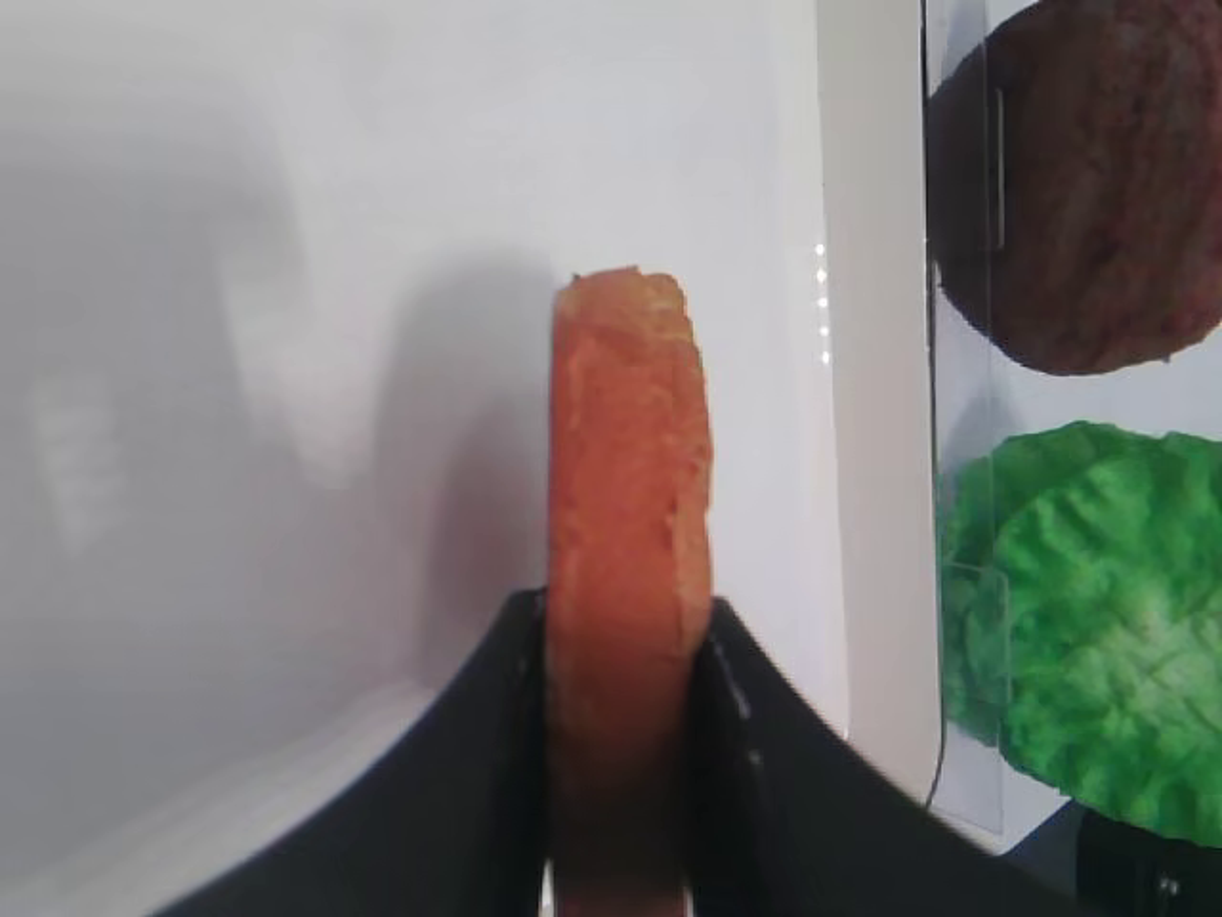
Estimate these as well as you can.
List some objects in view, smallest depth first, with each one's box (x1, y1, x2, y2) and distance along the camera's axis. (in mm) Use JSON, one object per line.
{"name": "brown meat patty", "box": [928, 0, 1222, 374], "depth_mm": 215}
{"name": "green lettuce", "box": [941, 424, 1222, 846], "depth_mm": 260}
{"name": "clear plastic container", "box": [924, 0, 1222, 852], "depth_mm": 295}

